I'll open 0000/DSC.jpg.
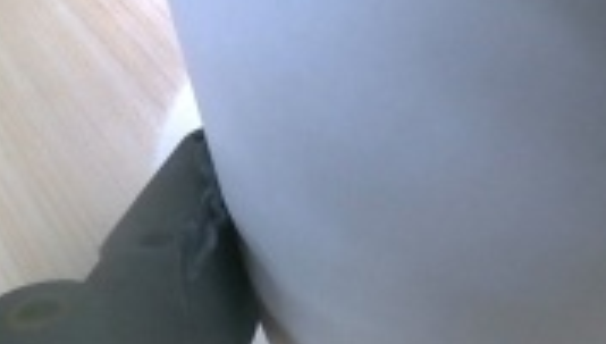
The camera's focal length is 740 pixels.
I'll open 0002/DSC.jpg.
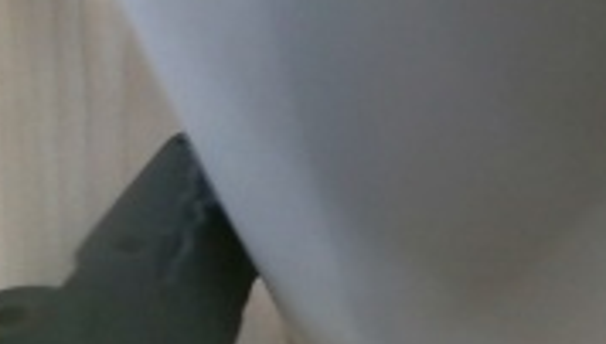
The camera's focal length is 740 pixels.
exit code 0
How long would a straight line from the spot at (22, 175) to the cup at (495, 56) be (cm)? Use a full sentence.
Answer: The spot at (22, 175) and the cup at (495, 56) are 11.6 cm apart.
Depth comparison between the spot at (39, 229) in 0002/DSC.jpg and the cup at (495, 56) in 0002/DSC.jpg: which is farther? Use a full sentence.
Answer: Comparing how far the spot at (39, 229) in 0002/DSC.jpg and the cup at (495, 56) in 0002/DSC.jpg are from the camera, the farther is the spot at (39, 229) in 0002/DSC.jpg.
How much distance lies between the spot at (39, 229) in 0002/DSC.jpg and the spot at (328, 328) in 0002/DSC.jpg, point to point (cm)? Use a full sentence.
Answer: In the real scene, the spot at (39, 229) in 0002/DSC.jpg and the spot at (328, 328) in 0002/DSC.jpg are separated by 7.3 cm, point to point.
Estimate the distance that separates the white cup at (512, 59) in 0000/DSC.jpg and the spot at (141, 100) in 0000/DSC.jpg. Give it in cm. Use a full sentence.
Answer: The direct distance between the white cup at (512, 59) in 0000/DSC.jpg and the spot at (141, 100) in 0000/DSC.jpg works out to 14.5 cm.
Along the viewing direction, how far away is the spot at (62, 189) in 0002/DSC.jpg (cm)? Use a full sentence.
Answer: The spot at (62, 189) in 0002/DSC.jpg sits 14.0 cm from the camera.
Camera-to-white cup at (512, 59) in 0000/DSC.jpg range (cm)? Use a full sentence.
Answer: The white cup at (512, 59) in 0000/DSC.jpg lies at roughly 4.6 cm from the camera.
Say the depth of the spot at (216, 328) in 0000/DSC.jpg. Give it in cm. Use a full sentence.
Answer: From the lens, the spot at (216, 328) in 0000/DSC.jpg is about 8.1 cm away.
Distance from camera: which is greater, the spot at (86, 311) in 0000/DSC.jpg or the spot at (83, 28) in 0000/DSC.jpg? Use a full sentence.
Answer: Of the spot at (86, 311) in 0000/DSC.jpg and the spot at (83, 28) in 0000/DSC.jpg, the one farther from the camera is the spot at (83, 28) in 0000/DSC.jpg.
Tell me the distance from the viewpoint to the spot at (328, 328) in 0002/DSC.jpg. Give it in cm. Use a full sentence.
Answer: Measured from the camera, the spot at (328, 328) in 0002/DSC.jpg is 8.3 cm away.
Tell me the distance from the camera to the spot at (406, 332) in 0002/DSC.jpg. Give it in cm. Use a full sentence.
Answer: From the lens, the spot at (406, 332) in 0002/DSC.jpg is about 7.4 cm away.
